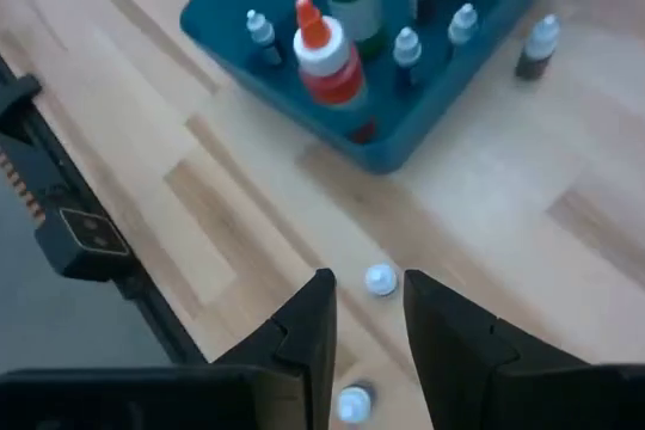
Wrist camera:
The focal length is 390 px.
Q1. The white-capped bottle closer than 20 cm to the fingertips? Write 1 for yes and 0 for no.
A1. 1

